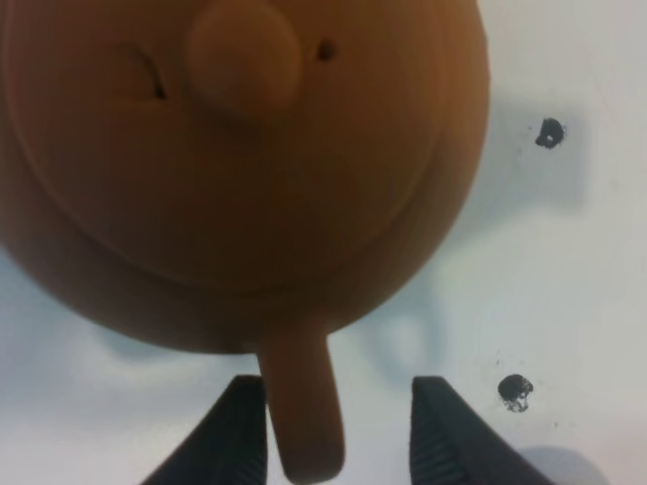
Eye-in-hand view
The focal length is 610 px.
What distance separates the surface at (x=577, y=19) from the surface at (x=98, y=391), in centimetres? approx 14.8 centimetres
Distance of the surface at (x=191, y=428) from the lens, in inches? It's about 6.0 inches away.
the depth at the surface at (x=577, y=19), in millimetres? Estimated at 156 millimetres.
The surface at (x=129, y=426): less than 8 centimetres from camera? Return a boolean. False
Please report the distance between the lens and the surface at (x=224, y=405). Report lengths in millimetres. Approximately 104 millimetres.
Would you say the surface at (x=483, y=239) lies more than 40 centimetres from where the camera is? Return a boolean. False
